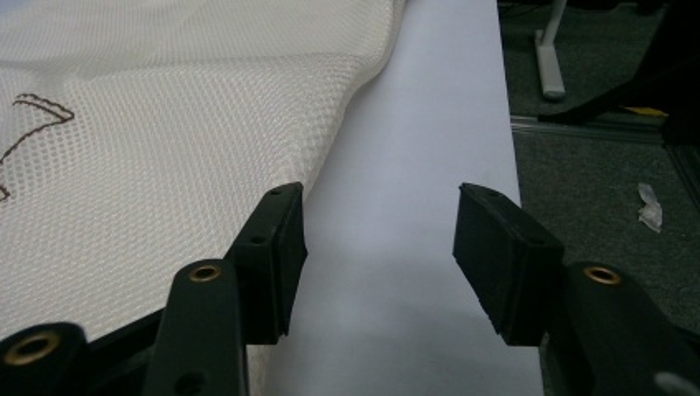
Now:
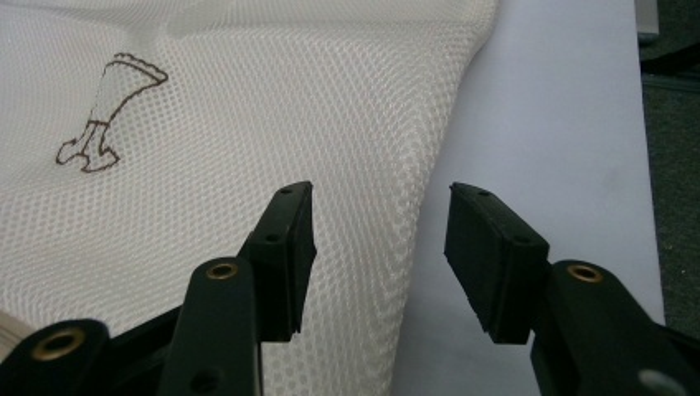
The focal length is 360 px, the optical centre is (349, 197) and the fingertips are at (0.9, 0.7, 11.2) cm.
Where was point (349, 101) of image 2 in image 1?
[242, 122]
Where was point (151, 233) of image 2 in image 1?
[41, 267]
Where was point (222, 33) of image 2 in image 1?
[130, 73]
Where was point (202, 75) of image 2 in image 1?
[109, 112]
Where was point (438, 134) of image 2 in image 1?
[320, 150]
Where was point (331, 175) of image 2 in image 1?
[223, 191]
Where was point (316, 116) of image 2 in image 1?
[213, 139]
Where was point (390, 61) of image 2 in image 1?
[277, 84]
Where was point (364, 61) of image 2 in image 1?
[255, 87]
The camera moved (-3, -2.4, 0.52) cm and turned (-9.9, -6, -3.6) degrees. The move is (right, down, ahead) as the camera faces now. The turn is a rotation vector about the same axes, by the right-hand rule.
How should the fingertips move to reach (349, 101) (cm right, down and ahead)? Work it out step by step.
In image 1: (242, 122)
Lens distortion: small
Without the rotation = (242, 122) rotated by (9.9, 6, 3.6) degrees = (284, 51)
Shift in x = 284 - 349 = -65 px
Pixels from centre = 284 - 349 = -65 px
Depth = (focal length * move right - pixels from centre * move ahead) / shift = (360 * (-3) - (-65) * 0.52) / (-65) = (-1080 - (-33.8)) / (-65) = -1046.2 / (-65) = 16.1 cm
Right of the camera = (x - centre x) * depth / focal length = (349 - 349) * 16.1 / 360 = 0.0 cm
Down from the camera = (y - centre y) * depth / focal length = (101 - 197) * 16.1 / 360 = -4.3 cm
Offset = (right, down, depth) - fingertips = (0.0, -4.3, 16.1) - (0.9, 0.7, 11.2) = (-0.9, -5.0, 4.9) cm
Between the fingers? no
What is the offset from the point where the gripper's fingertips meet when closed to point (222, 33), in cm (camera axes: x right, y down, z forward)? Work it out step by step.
In image 1: (130, 73)
Lens distortion: small
Without the rotation = (130, 73) rotated by (9.9, 6, 3.6) degrees = (174, -5)
Shift in x = 174 - 222 = -48 px
Pixels from centre = 174 - 349 = -175 px
Depth = (focal length * move right - pixels from centre * move ahead) / shift = (360 * (-3) - (-175) * 0.52) / (-48) = (-1080 - (-91)) / (-48) = -989 / (-48) = 20.6 cm
Right of the camera = (x - centre x) * depth / focal length = (222 - 349) * 20.6 / 360 = -7.3 cm
Down from the camera = (y - centre y) * depth / focal length = (33 - 197) * 20.6 / 360 = -9.4 cm
Offset = (right, down, depth) - fingertips = (-7.3, -9.4, 20.6) - (0.9, 0.7, 11.2) = (-8.2, -10.1, 9.4) cm
Between the fingers? no
